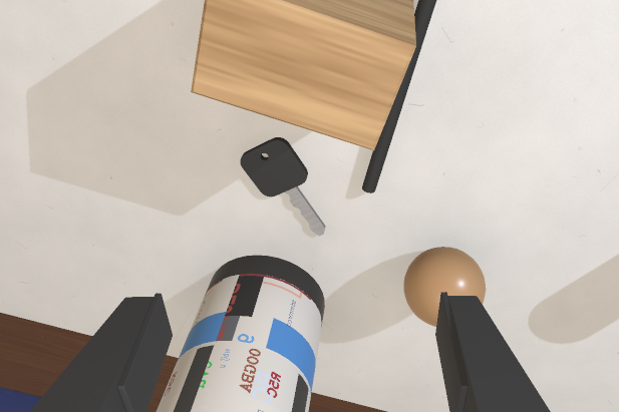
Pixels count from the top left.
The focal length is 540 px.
In gripper-forward terms, how far away is the bottle at <245, 361> from the tips? 69 mm
whats the distance to the ball at <439, 278> from the gripper fingers 138 mm
how far left or right do the fingers have to go to be in line with the bottle at <245, 361> Left 33 mm
How far away is pixel <369, 17> from the hand's fingertips? 101 mm
Quick one: lateral offset from the jaws to the key at <281, 176>? Left 20 mm
Along the tool's pointing axis, how far past the tip is the block at <305, 48>? 79 mm
How far to the left or right of where the gripper is pointing is pixel <589, 24>? Right 104 mm
Looking down the gripper's axis, how far ahead of the tips is the key at <281, 176>? 134 mm
